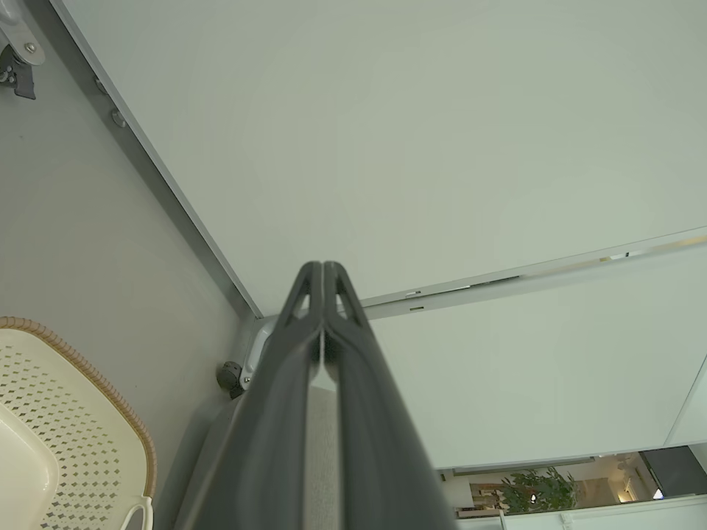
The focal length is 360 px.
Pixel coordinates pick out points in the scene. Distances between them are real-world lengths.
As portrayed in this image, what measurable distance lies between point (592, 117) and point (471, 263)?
0.36 metres

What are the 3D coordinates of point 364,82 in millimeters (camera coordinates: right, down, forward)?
(18, -305, 597)

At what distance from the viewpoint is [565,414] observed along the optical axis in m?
1.27

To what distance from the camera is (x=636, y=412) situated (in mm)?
1264

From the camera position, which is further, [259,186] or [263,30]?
[259,186]

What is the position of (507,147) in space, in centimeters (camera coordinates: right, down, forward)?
(27.9, -21.4, 68.0)

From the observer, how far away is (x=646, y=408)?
1.25 meters

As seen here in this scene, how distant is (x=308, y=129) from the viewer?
642 millimetres

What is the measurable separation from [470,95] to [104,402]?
2.295 ft

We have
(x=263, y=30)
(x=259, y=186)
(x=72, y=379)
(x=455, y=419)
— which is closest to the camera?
(x=72, y=379)

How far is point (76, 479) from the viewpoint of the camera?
1.373 ft

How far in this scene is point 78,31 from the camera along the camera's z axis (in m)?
0.52

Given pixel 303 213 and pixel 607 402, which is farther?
pixel 607 402

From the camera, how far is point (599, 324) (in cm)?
98.7

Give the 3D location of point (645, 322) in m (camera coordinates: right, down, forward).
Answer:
(0.741, 0.145, 0.984)

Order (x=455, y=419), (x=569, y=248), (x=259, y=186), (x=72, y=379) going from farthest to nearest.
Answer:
1. (x=455, y=419)
2. (x=569, y=248)
3. (x=259, y=186)
4. (x=72, y=379)

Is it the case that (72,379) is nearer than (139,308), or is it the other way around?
(72,379)

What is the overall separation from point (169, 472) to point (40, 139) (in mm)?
612

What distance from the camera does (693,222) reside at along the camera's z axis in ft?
2.60

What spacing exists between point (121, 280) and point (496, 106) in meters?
0.72

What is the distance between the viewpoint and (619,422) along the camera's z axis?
1302 mm

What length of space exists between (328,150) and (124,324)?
1.600 ft

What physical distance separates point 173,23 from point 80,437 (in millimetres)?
616
